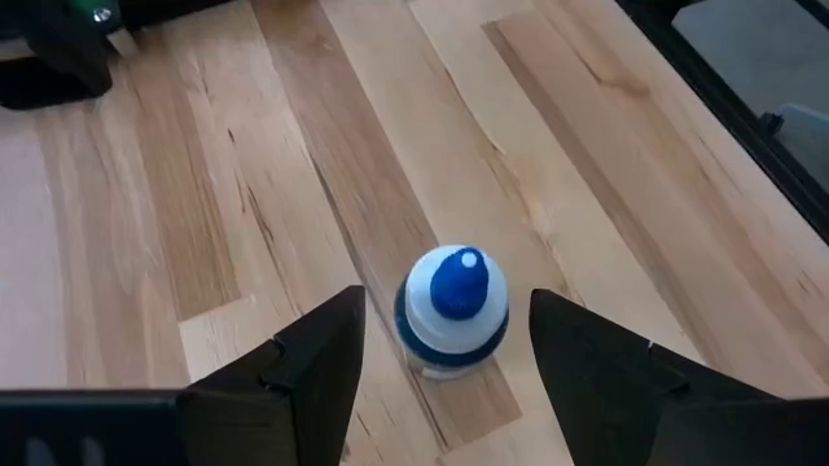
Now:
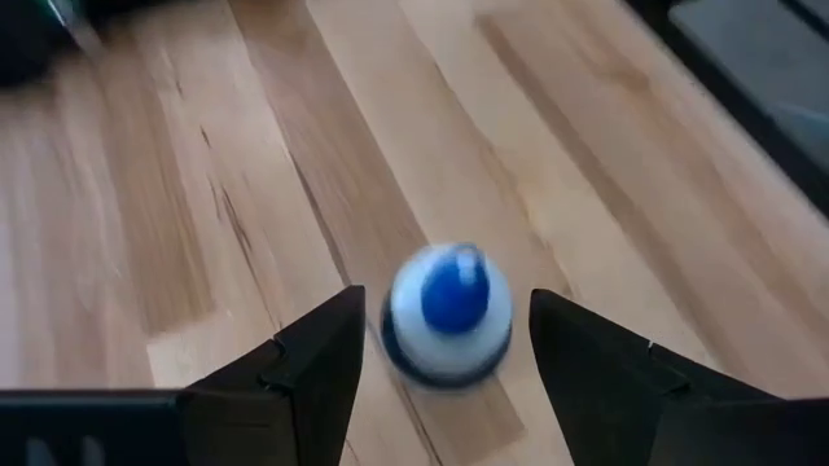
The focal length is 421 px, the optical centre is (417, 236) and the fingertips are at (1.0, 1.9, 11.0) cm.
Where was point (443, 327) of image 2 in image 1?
[448, 318]
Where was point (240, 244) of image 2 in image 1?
[263, 236]
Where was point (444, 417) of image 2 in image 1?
[447, 395]
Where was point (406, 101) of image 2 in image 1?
[417, 105]
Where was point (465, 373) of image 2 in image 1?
[467, 355]
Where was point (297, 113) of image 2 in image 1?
[316, 114]
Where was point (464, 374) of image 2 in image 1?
[466, 356]
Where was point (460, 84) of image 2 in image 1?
[469, 90]
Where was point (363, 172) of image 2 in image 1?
[377, 172]
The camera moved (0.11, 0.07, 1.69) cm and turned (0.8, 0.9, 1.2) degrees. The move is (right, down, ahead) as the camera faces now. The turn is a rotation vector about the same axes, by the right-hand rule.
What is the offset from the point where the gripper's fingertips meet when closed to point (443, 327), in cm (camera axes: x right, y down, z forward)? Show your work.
Same point in image 1: (448, 318)
Lens distortion: small
Corrected for the turn = (448, 318) rotated by (-0.8, -0.9, -1.2) degrees = (443, 323)
Disparity in y = 323 - 327 = -4 px, too small to triangulate
Depth ≈ 8.4 cm
Right of the camera = (x - centre x) · depth / focal length = (443 - 417) · 8.4 / 421 = 0.5 cm
Down from the camera = (y - centre y) · depth / focal length = (327 - 236) · 8.4 / 421 = 1.8 cm
Offset = (right, down, depth) - fingertips = (0.5, 1.8, 8.4) - (1.0, 1.9, 11.0) = (-0.5, -0.1, -2.6) cm
Would the fingertips close on that exact spot? yes
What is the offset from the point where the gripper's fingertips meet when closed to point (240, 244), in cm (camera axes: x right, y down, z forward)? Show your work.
Same point in image 1: (263, 236)
Lens distortion: small
Corrected for the turn = (263, 236) rotated by (-0.8, -0.9, -1.2) degrees = (256, 245)
Disparity in x = 256 - 240 = 16 px
Pixels from centre = 256 - 417 = -161 px
Depth = (focal length · move right - pixels from centre · move ahead) / disparity = (421 · 0.11 - (-161) · 1.69) / 16 = (46.31 - (-272.09)) / 16 = 318.4 / 16 = 19.9 cm
Right of the camera ≈ -8.5 cm
Down from the camera ≈ 0.3 cm
Offset = (right, down, depth) - fingertips = (-8.5, 0.3, 19.9) - (1.0, 1.9, 11.0) = (-9.5, -1.6, 8.9) cm
Would the fingertips close on that exact spot? no
